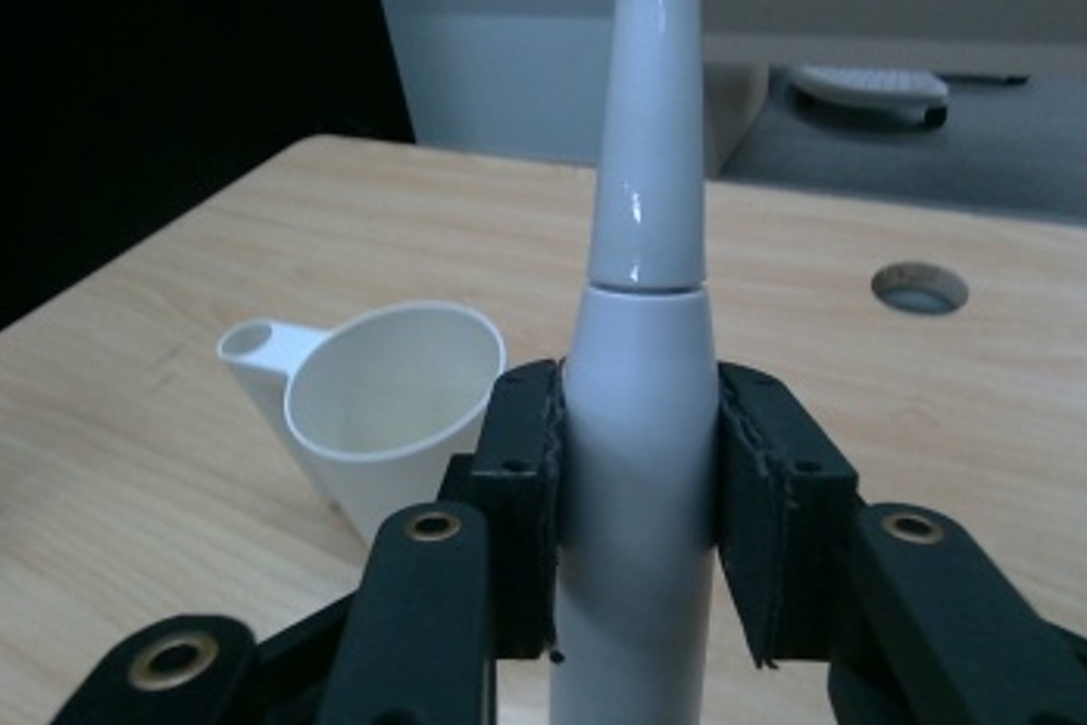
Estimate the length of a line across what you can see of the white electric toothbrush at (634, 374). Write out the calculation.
Real size ≈ 2.0 cm
Endpoints: (567, 372), (716, 378)
Apparent size = √((716 - 567)² + (378 - 372)²) = 149 px
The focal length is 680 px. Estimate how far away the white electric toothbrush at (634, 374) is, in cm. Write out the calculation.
Depth = focal length · real size / apparent size = 680 · 2.0 / 149 = 9.1 cm
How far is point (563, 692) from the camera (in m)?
0.107
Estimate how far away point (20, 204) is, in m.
1.046
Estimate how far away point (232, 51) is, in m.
1.260
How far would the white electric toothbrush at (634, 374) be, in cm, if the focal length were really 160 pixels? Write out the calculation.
Depth = focal length · real size / apparent size = 160 · 2.0 / 149 = 2.1 cm
